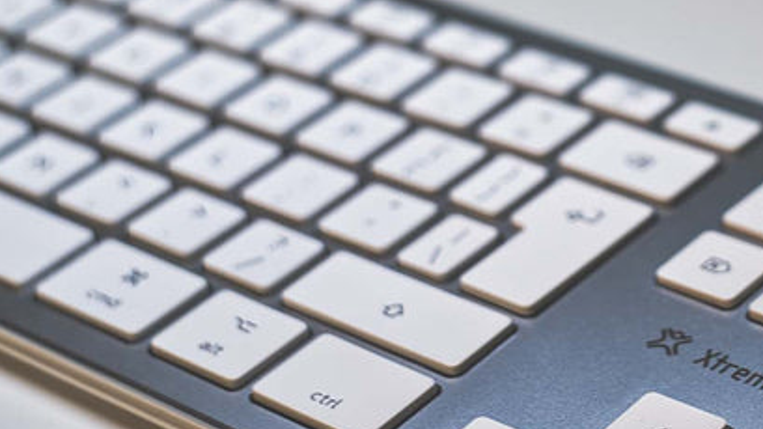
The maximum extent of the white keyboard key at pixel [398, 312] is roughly 3.3 cm.
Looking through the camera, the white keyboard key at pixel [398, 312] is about 45.0 cm away.
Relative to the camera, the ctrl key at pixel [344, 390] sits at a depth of 43.3 cm.
